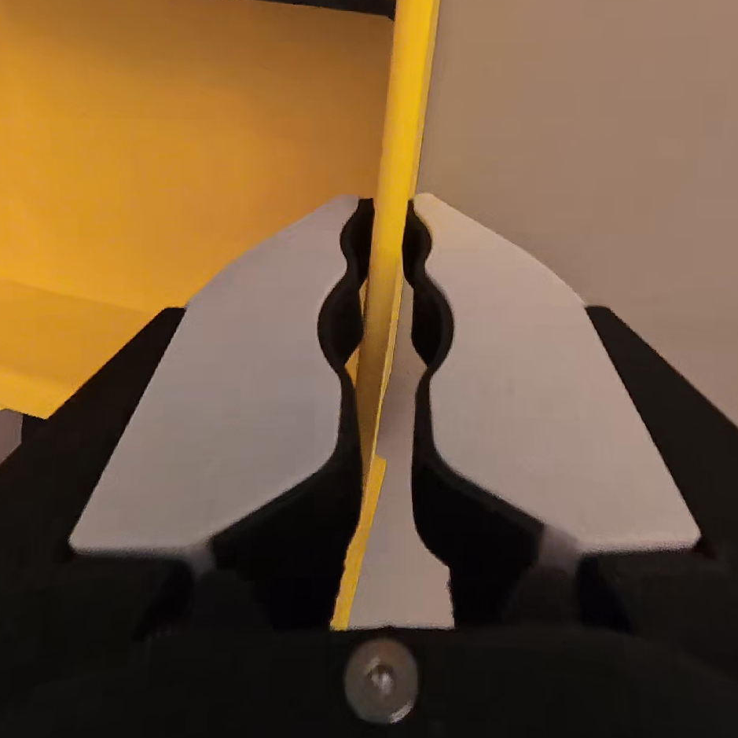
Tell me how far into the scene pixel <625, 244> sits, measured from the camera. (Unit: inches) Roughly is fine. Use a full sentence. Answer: The camera is separated from pixel <625, 244> by 8 inches.
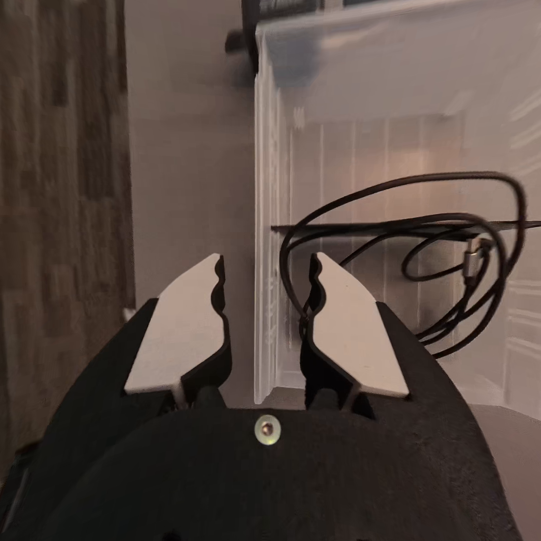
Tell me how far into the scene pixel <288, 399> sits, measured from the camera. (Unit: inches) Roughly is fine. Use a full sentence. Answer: The camera is separated from pixel <288, 399> by 11 inches.
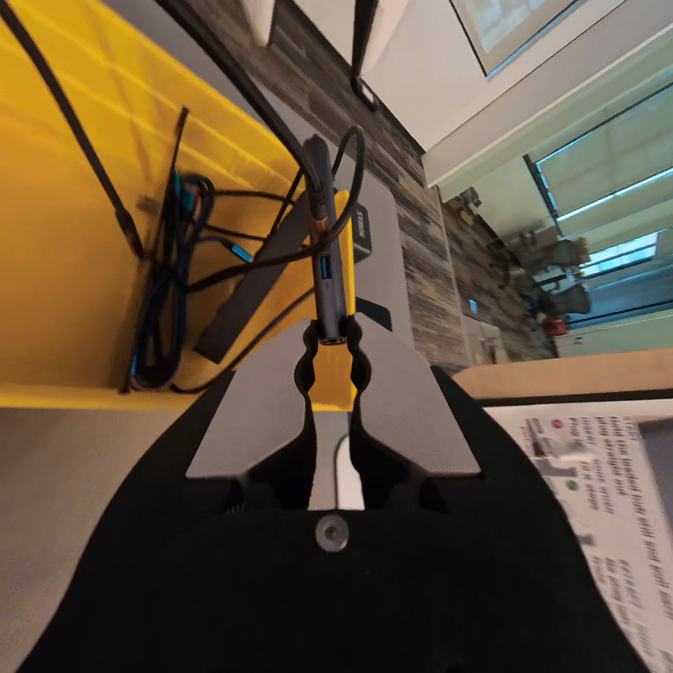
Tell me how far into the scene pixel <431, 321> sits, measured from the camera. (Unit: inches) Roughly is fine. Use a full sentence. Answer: The camera is separated from pixel <431, 321> by 88 inches.
